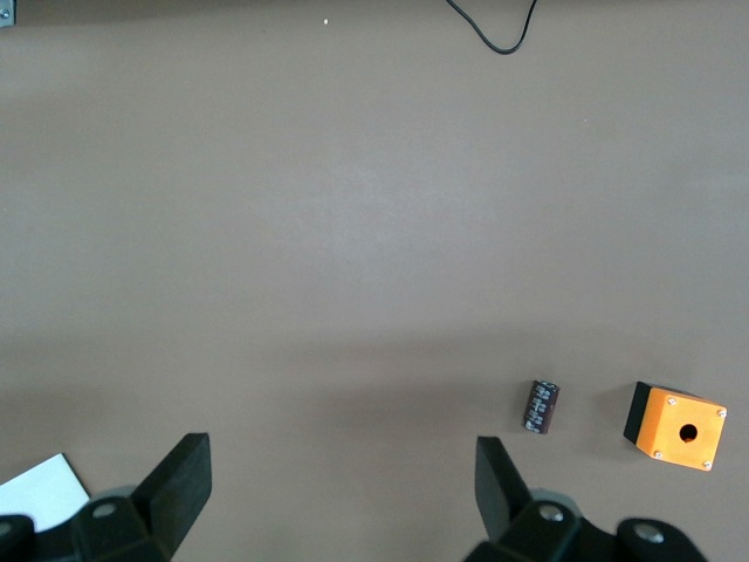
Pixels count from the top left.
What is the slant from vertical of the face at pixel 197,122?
~90 degrees.
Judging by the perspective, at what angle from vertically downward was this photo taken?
~4 degrees.
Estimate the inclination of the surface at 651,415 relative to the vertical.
~2 degrees.
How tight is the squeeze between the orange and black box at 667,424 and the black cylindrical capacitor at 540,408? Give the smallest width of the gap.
~10.2 cm.
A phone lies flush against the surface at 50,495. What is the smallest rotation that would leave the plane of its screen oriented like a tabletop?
~90 degrees.
